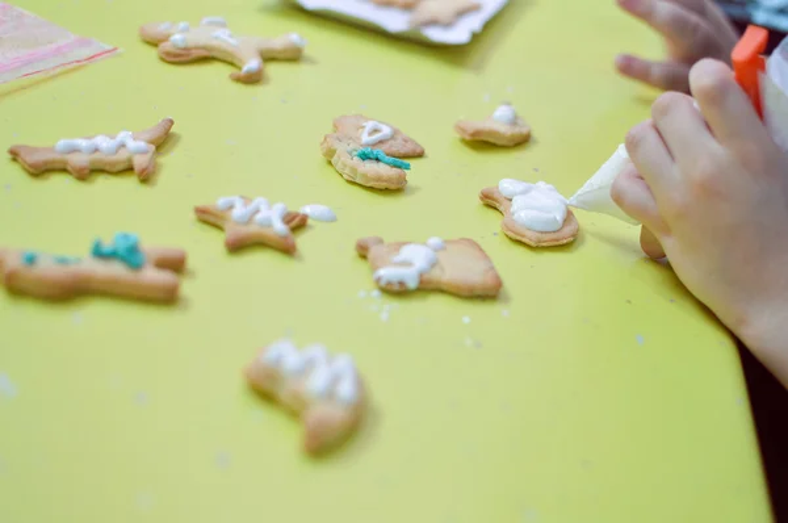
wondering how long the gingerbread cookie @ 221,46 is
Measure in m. 0.090 m
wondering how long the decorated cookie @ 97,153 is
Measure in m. 0.070 m
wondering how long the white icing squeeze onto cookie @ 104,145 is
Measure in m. 0.044 m
